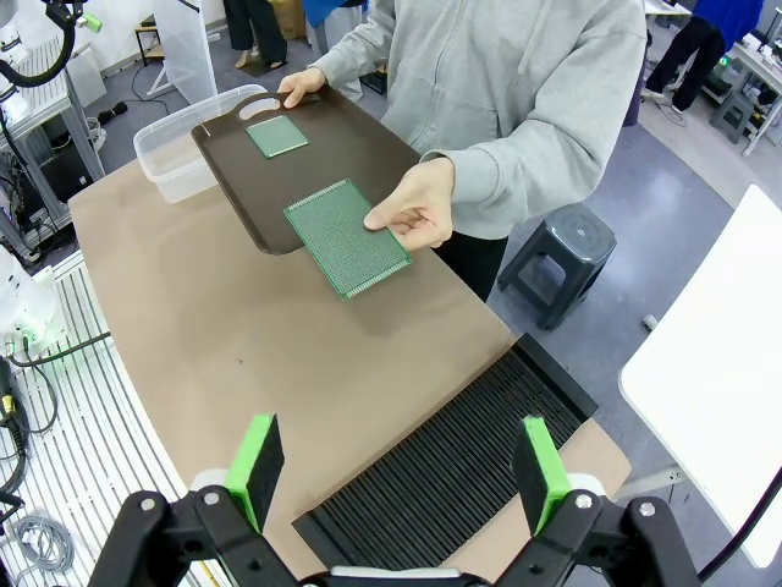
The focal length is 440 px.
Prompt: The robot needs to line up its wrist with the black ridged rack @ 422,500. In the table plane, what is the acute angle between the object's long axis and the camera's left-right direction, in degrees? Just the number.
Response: 40

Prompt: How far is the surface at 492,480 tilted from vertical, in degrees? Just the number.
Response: 89

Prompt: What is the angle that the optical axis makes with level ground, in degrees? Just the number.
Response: 59

